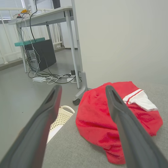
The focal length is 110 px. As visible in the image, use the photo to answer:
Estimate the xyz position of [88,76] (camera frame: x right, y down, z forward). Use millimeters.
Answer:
(44, -62, 996)

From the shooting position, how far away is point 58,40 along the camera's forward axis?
312.5 cm

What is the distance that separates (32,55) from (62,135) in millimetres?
1725

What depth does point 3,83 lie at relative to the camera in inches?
65.92

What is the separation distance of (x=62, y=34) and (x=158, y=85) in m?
3.037

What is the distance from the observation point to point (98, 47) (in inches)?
32.04

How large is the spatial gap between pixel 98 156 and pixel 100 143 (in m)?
0.030

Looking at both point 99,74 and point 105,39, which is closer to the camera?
point 105,39

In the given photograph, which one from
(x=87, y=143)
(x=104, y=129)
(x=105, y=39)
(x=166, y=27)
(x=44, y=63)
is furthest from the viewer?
(x=44, y=63)

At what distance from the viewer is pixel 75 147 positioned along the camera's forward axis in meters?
0.253

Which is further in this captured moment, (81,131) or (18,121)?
(18,121)

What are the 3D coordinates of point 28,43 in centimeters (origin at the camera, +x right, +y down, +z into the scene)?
(-78.7, -57.4, 159.5)

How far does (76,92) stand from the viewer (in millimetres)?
1154

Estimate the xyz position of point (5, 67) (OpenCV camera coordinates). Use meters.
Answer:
(-1.608, -0.347, 2.331)

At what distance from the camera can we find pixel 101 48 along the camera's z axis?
31.59 inches

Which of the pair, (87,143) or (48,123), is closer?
(48,123)

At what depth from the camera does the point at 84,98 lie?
37.8 centimetres

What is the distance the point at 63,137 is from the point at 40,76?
1494 mm

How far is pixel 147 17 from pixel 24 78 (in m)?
1.712

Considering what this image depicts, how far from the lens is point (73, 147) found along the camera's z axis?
256 millimetres

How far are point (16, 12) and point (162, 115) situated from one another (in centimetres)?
291.5

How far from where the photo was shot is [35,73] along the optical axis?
70.04 inches

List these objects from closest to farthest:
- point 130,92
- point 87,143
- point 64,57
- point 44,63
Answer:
1. point 87,143
2. point 130,92
3. point 44,63
4. point 64,57
